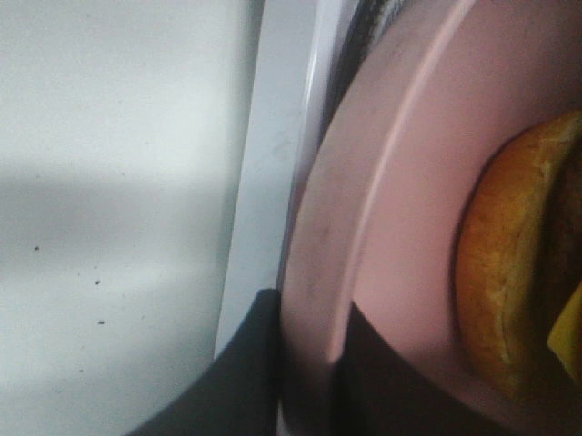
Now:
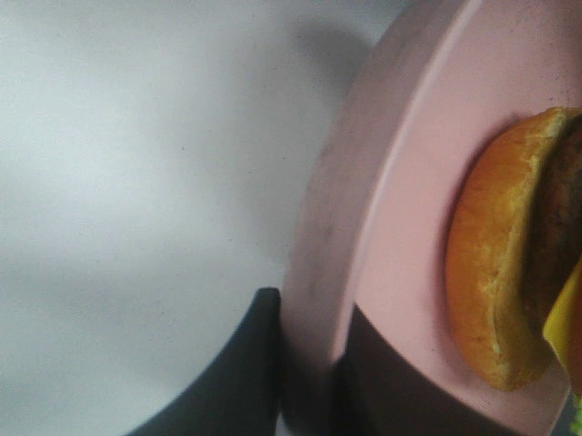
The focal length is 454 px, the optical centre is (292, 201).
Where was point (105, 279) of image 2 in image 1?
out of view
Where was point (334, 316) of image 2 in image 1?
moved
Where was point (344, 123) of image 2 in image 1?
moved
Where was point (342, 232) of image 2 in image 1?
moved
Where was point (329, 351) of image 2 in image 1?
moved
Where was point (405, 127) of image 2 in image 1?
moved
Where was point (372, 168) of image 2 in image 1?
moved
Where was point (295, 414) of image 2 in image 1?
on the gripper
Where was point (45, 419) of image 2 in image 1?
out of view
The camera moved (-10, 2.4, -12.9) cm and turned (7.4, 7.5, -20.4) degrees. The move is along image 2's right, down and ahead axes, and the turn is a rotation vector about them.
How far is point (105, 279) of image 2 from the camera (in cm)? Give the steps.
Same point in image 1: out of view, so can't triangulate
Depth ≈ 19.0 cm
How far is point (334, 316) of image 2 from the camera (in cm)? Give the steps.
Same point in image 1: it moved, so can't triangulate
Depth ≈ 7.9 cm
